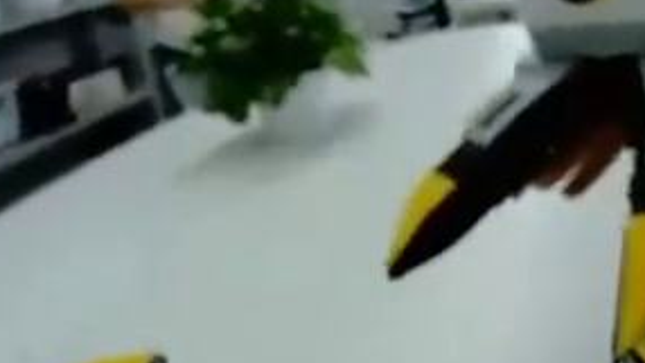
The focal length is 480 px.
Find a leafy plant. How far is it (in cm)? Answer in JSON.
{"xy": [262, 41], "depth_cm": 78.8}
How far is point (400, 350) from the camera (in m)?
0.354
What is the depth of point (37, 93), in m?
1.898
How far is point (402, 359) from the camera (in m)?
0.345
